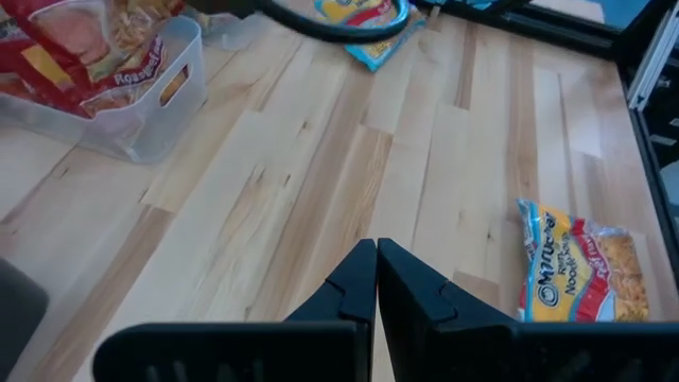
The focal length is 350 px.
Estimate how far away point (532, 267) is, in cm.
30.9
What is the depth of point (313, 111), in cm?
41.4
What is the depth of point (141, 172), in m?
0.339
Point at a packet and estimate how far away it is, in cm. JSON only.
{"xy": [584, 285], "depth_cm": 30.0}
